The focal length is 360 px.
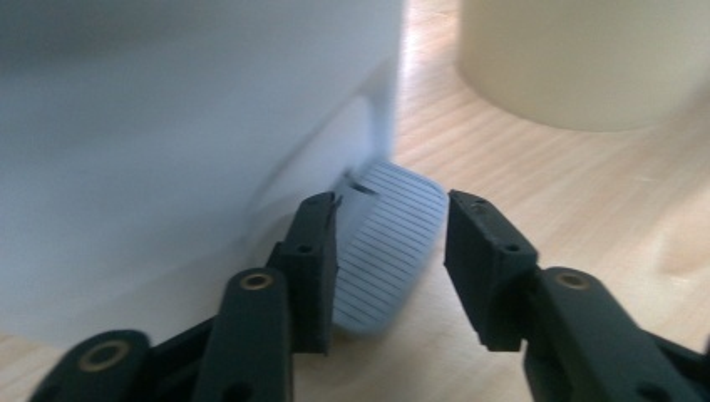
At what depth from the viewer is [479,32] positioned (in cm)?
18.5

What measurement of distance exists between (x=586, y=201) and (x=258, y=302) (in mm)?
154

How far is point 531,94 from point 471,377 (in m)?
0.136

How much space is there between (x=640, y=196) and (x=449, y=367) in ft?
0.381

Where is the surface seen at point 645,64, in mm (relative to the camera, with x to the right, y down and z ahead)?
(124, -58, 154)

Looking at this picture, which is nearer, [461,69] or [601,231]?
[601,231]

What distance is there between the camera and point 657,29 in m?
0.142

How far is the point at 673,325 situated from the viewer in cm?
12.8

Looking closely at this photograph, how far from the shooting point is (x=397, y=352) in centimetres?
13.0

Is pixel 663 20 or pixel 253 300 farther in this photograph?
pixel 663 20

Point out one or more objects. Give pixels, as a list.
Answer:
- ribbed grey pedal (389,243)

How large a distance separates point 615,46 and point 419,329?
0.141 m

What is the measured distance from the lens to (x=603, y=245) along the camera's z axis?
0.148 m

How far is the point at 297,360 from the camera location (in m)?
0.131

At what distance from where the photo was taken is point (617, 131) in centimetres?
18.2

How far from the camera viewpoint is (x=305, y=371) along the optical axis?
129mm

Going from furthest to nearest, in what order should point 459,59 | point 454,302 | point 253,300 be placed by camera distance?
point 459,59
point 454,302
point 253,300

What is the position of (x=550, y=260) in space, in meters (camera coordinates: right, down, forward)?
(0.078, 0.024, 0.145)
